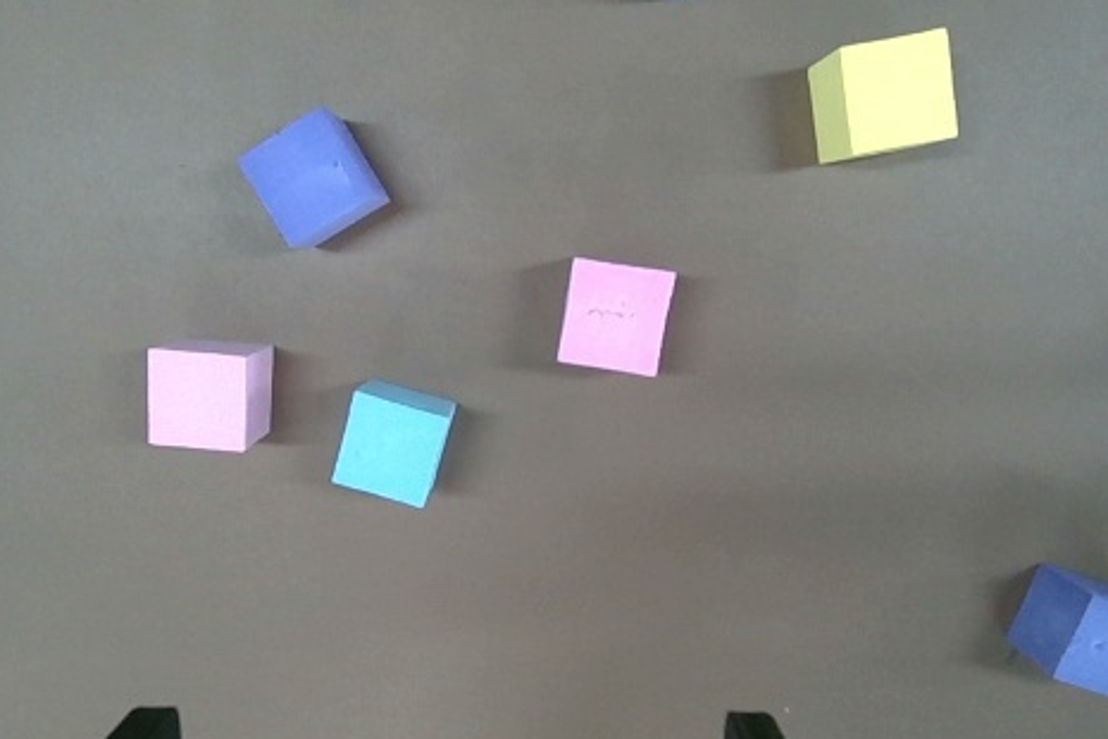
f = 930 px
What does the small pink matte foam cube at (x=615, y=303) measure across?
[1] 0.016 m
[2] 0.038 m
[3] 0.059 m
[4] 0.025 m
3
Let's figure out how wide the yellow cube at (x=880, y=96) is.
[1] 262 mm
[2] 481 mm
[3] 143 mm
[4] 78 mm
4
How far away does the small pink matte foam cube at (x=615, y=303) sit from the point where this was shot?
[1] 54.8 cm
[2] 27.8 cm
1
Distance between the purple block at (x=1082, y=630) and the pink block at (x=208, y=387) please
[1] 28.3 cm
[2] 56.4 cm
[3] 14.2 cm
2
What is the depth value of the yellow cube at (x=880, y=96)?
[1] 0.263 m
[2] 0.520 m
2
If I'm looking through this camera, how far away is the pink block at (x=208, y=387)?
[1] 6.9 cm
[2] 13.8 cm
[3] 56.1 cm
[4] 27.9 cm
3
